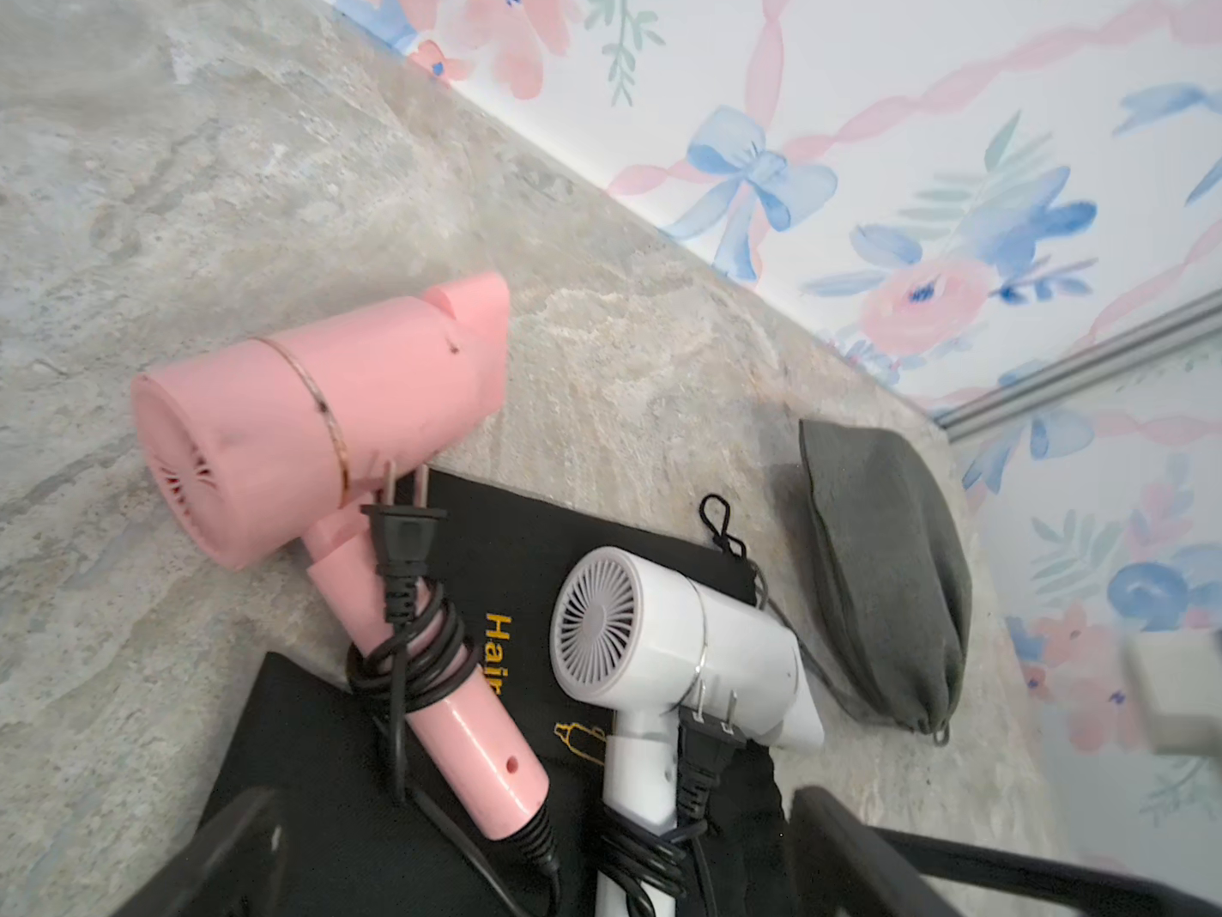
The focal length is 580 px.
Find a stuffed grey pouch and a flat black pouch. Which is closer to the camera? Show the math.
Stuffed grey pouch: pixel (886, 567), depth ≈ 41.6 cm
Flat black pouch: pixel (314, 853), depth ≈ 19.9 cm
Compare the depths: 19.9 < 41.6
Closer to the camera: flat black pouch
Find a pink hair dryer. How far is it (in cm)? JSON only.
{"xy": [314, 416], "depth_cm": 18.9}
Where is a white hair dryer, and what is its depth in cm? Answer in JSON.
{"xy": [679, 646], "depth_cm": 24.9}
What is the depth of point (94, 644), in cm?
19.0
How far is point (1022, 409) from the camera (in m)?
0.727
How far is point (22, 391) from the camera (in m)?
0.202
